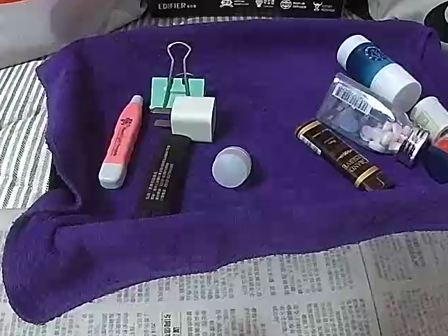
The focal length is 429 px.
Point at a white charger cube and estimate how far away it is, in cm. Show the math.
Position in the image: (194, 119)
Opposite edges: (169, 118), (214, 120)
Span in pixels = √((214 - 169)² + (120 - 118)²) = 45 px
Real span ≈ 3.1 cm
Distance from the camera = focal length · real span / span in pixels = 429 · 3.1 / 45 = 29.6 cm
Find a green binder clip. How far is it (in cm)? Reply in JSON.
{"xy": [178, 84], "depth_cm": 31.8}
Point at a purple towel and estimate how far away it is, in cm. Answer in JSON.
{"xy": [273, 224], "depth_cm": 23.5}
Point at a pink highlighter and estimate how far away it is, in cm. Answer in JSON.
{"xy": [121, 150], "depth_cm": 28.7}
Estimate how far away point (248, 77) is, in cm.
35.1
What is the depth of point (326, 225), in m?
0.243
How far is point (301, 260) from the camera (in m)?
0.256
